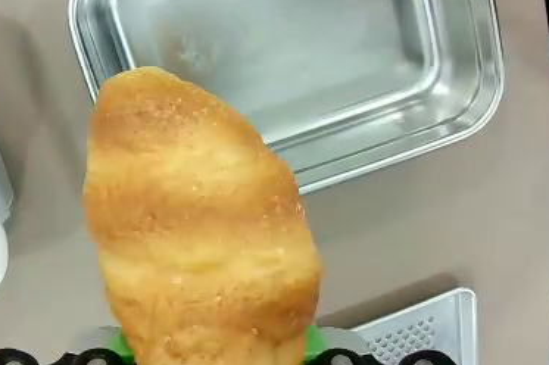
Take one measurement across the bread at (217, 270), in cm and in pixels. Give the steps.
True size ≈ 4.3 cm
Edge pixels: (107, 298), (316, 246)
Apparent size = √((316 − 107)² + (298 − 246)²) = 215 px
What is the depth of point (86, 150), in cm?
28.0
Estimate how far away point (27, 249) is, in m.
0.295
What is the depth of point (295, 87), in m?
0.276
